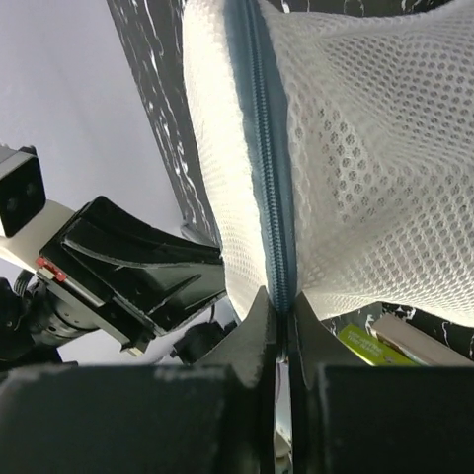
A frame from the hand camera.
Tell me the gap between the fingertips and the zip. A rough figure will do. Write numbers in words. Six centimetres
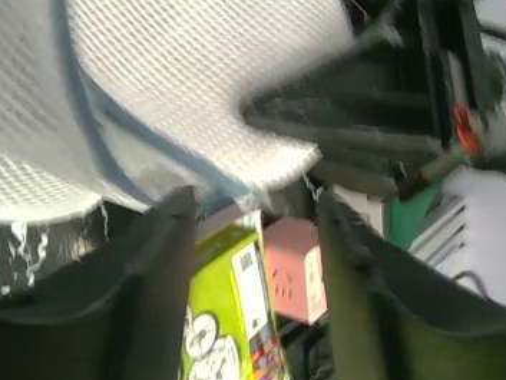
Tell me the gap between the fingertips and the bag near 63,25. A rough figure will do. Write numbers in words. Eight centimetres
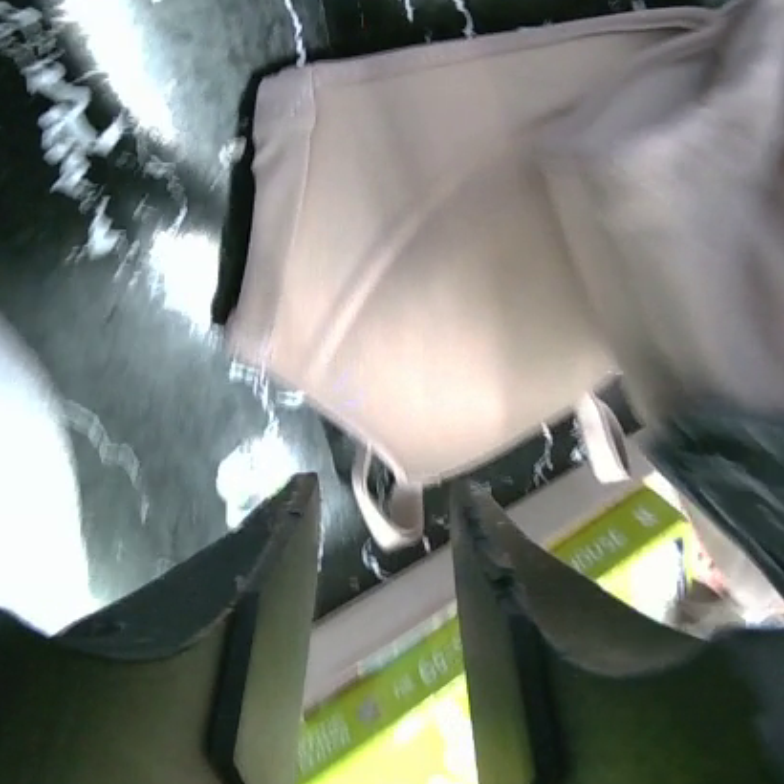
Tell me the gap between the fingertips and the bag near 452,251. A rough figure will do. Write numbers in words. Nine centimetres
